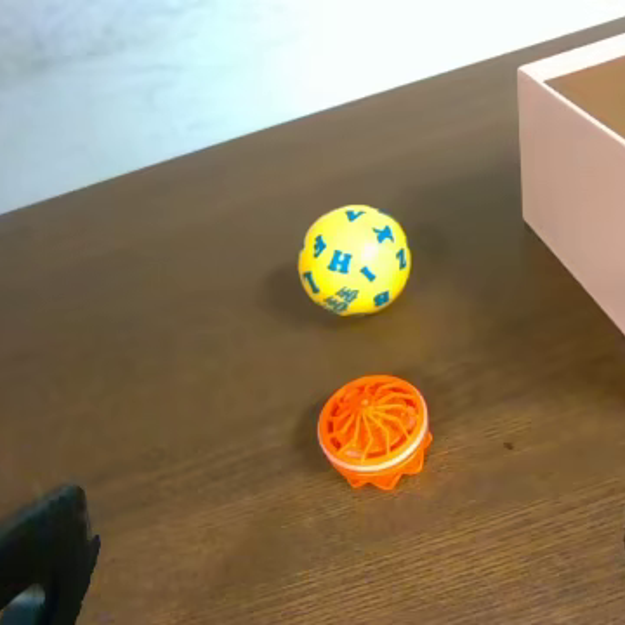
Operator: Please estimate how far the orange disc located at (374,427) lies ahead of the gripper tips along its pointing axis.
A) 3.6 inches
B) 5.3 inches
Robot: B) 5.3 inches
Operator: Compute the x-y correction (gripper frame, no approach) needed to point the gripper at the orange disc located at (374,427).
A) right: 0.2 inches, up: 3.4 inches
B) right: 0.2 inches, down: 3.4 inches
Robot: B) right: 0.2 inches, down: 3.4 inches
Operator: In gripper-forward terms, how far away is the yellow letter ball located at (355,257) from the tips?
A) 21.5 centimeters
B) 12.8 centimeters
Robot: A) 21.5 centimeters
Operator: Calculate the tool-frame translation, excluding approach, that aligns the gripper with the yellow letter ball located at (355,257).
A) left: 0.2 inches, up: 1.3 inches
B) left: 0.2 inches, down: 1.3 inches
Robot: B) left: 0.2 inches, down: 1.3 inches
